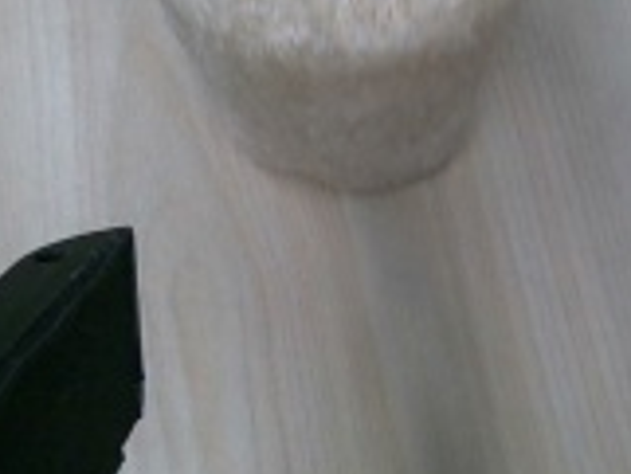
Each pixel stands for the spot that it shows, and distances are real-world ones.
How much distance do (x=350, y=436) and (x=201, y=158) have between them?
0.067 meters

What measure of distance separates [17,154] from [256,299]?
6.3 cm

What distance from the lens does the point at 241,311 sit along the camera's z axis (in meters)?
0.183

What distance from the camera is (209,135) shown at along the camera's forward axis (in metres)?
0.189

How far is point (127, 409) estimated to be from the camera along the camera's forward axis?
0.096 meters

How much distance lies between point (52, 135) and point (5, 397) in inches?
5.16

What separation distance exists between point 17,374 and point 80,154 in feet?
0.410

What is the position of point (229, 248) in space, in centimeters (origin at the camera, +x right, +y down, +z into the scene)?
(-1.8, 0.2, 18.5)

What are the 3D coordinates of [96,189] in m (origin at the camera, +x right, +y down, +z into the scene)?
(-0.047, -0.010, 0.190)

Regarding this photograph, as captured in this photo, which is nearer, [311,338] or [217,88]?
[217,88]

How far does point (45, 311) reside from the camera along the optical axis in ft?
0.264

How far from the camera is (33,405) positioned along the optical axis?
75 millimetres

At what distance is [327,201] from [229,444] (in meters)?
0.055

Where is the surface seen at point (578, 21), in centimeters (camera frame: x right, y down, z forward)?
(5.8, -4.8, 18.4)

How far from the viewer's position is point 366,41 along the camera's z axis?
10.9 centimetres

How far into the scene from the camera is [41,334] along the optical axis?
0.078 m

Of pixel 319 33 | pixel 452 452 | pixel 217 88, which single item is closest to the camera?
pixel 319 33

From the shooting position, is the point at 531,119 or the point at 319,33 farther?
the point at 531,119

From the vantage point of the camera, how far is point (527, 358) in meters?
0.175

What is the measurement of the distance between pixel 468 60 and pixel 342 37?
2.4 centimetres

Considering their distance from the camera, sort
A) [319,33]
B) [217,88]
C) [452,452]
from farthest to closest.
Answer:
[452,452]
[217,88]
[319,33]

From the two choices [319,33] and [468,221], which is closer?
[319,33]

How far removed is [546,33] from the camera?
18.4 centimetres
